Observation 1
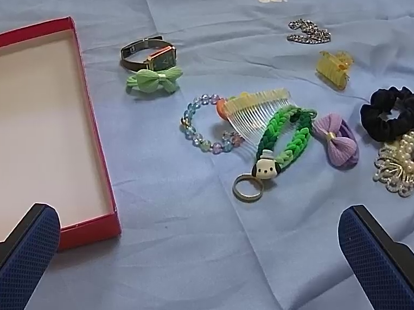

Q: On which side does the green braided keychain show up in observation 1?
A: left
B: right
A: B: right
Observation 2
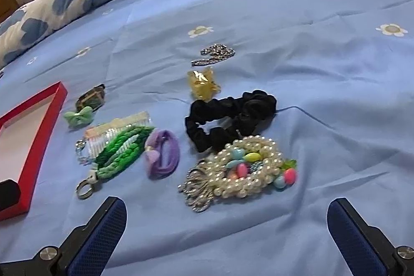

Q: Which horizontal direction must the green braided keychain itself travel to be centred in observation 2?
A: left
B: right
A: B: right
